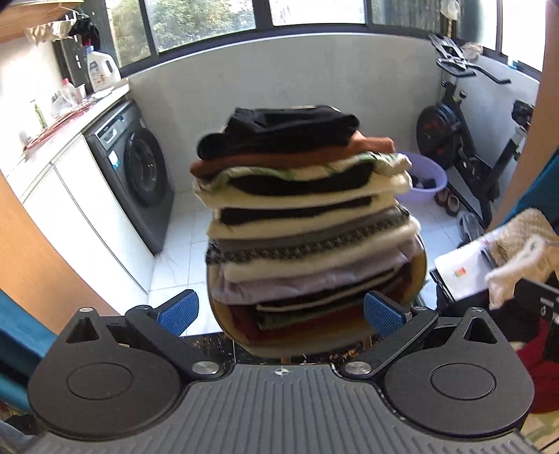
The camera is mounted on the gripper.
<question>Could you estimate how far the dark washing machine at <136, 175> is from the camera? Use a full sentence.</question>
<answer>The dark washing machine at <136, 175> has a depth from the camera of 123.7 cm.</answer>
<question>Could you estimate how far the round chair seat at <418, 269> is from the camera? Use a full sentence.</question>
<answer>The round chair seat at <418, 269> has a depth from the camera of 57.3 cm.</answer>
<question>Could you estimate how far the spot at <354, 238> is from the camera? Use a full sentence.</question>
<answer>The spot at <354, 238> has a depth from the camera of 54.1 cm.</answer>
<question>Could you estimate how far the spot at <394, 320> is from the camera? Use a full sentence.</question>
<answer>The spot at <394, 320> has a depth from the camera of 10.0 cm.</answer>
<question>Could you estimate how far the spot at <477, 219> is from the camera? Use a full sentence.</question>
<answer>The spot at <477, 219> has a depth from the camera of 126.8 cm.</answer>
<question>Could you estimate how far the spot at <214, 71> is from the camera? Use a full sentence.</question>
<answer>The spot at <214, 71> has a depth from the camera of 138.5 cm.</answer>
